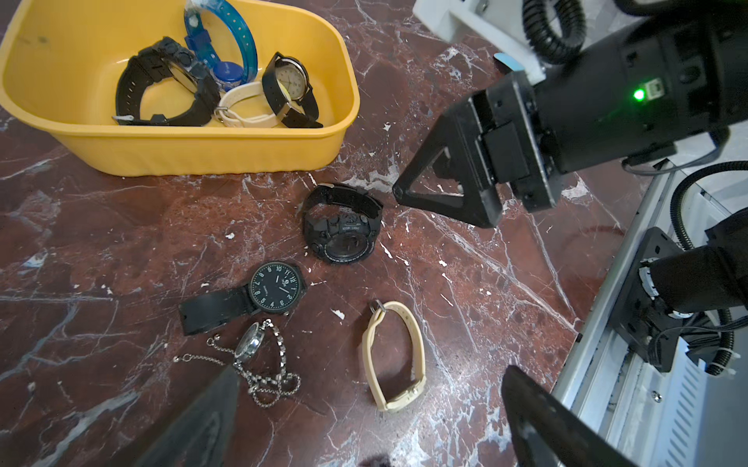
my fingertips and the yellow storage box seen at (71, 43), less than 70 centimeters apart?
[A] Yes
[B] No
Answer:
A
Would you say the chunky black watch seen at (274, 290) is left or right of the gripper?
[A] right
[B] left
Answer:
B
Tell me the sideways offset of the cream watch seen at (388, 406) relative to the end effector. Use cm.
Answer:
Right: 1.1 centimeters
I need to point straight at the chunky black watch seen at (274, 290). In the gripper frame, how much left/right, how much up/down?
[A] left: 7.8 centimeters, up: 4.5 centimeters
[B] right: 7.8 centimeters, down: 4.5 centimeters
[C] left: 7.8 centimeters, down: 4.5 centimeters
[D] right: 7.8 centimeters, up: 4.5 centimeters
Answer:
C
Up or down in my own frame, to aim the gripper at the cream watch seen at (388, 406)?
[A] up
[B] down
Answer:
B
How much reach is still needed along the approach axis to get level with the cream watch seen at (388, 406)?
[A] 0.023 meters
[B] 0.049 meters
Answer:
B
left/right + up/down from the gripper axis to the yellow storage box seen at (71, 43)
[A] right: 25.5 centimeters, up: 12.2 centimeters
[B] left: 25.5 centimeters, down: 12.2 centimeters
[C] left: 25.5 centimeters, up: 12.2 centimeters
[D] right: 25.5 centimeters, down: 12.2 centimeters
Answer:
C
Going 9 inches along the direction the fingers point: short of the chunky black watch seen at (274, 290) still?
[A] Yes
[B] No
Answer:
B
